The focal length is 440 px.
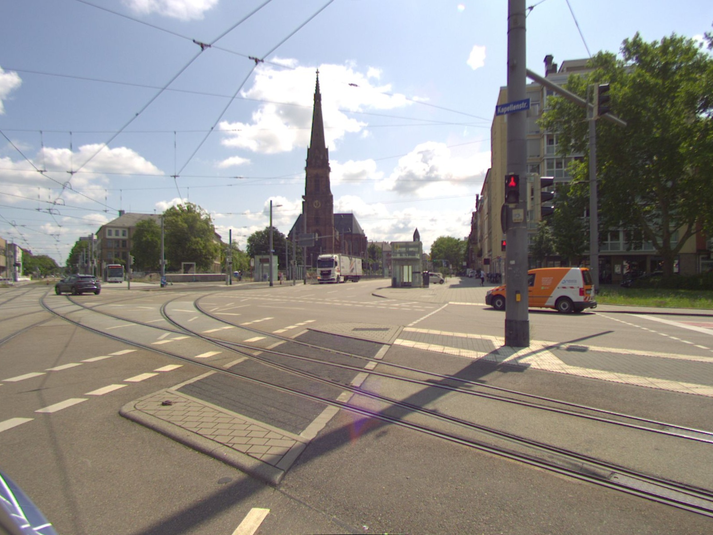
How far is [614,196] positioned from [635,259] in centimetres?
1750

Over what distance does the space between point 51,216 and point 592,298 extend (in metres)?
31.5

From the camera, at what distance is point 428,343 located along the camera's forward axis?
960 cm

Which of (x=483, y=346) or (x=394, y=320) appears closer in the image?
(x=483, y=346)

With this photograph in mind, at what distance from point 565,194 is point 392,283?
65.2 feet

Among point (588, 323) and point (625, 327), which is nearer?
point (625, 327)

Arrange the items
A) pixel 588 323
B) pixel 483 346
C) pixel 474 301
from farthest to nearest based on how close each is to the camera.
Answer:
pixel 474 301, pixel 588 323, pixel 483 346

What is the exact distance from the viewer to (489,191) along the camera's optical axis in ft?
236

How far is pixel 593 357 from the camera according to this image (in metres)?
7.71

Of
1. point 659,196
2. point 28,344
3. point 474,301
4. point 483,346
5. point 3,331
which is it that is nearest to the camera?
point 483,346

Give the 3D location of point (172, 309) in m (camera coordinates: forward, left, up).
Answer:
(21.54, 8.89, -1.97)

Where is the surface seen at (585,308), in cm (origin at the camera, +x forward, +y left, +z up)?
(1676, -866, -149)

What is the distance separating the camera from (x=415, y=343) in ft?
31.5

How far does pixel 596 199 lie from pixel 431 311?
30.8 metres

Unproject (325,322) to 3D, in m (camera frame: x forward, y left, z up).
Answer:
(14.22, 0.99, -1.71)

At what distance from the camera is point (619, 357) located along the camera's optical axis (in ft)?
25.8

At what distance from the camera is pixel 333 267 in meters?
57.4

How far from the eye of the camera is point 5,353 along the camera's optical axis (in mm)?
9239

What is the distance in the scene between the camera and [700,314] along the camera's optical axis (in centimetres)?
1722

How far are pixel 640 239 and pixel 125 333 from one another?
144 ft

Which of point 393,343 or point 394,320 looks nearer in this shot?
point 393,343

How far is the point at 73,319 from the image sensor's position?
54.3 ft

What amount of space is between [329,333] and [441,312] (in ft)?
32.4
